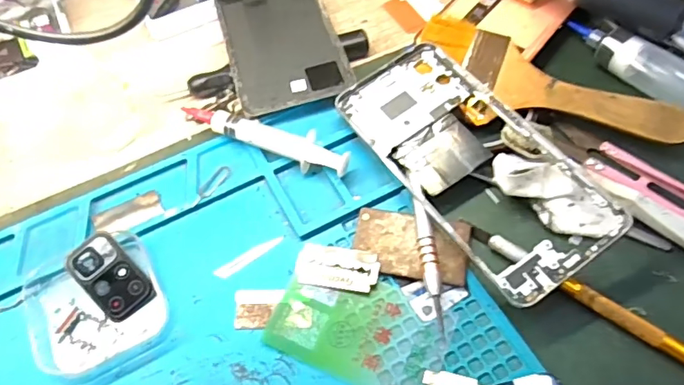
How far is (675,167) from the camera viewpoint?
29.8cm

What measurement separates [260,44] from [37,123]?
0.512ft

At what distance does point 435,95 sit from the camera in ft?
1.02

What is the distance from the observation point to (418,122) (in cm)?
30.5

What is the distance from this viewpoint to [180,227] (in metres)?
0.29

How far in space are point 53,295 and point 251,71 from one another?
0.17 m

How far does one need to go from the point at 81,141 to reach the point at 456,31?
251 mm

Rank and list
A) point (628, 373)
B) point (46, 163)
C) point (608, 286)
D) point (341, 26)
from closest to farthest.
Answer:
point (628, 373) → point (608, 286) → point (46, 163) → point (341, 26)

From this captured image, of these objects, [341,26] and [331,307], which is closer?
[331,307]

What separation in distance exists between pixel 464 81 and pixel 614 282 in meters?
0.14

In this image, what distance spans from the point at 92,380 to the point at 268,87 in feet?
0.63

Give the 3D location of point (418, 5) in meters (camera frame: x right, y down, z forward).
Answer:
(0.058, -0.141, 0.388)

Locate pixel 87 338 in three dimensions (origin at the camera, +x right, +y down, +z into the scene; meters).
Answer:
(-0.128, 0.074, 0.258)

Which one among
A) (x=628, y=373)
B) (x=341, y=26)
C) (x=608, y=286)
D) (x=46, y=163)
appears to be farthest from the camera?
(x=341, y=26)

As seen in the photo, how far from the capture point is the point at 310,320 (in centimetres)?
25.9

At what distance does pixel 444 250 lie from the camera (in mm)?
272

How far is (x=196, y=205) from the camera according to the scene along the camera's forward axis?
11.70 inches

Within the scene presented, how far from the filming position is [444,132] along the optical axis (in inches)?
11.87

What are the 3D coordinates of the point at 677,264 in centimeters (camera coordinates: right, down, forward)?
(17.3, 3.7, 26.5)

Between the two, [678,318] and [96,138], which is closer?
[678,318]

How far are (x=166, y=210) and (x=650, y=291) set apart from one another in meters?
0.26

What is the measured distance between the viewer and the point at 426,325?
25.5cm

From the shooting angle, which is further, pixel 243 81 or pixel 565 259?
pixel 243 81
